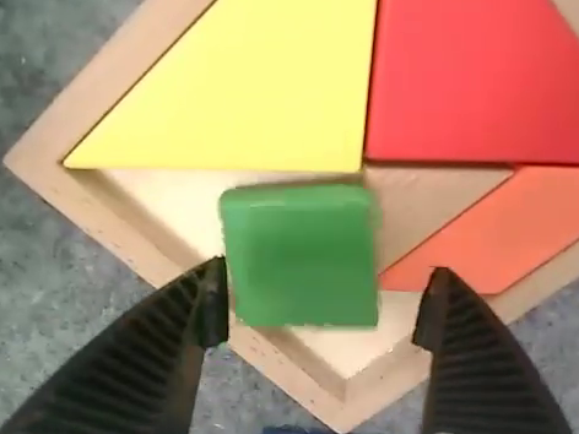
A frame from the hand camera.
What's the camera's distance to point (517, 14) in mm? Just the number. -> 119
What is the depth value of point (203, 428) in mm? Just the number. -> 181
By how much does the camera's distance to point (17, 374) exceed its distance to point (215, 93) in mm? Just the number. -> 47
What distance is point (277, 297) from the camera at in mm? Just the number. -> 138
